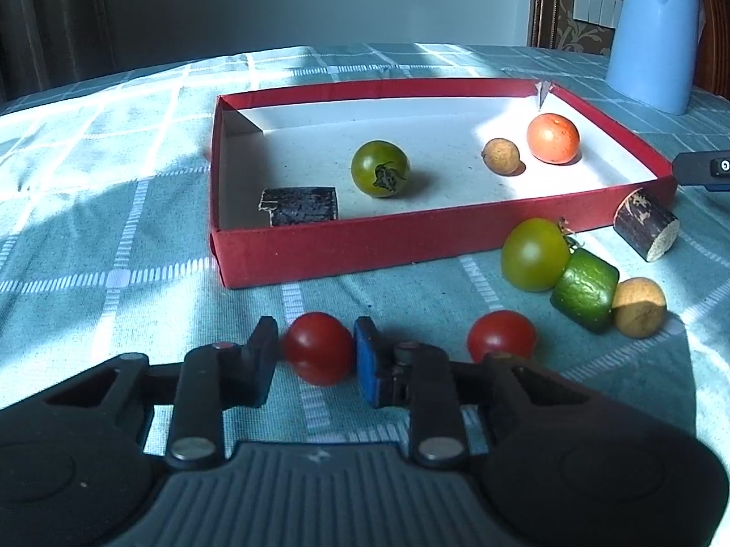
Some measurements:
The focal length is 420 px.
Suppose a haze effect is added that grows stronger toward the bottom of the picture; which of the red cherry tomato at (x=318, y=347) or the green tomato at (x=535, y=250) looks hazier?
the red cherry tomato
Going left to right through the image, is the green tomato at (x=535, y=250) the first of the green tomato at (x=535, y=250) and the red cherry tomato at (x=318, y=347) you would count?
no
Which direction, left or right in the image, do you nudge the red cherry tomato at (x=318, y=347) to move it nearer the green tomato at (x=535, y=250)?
right
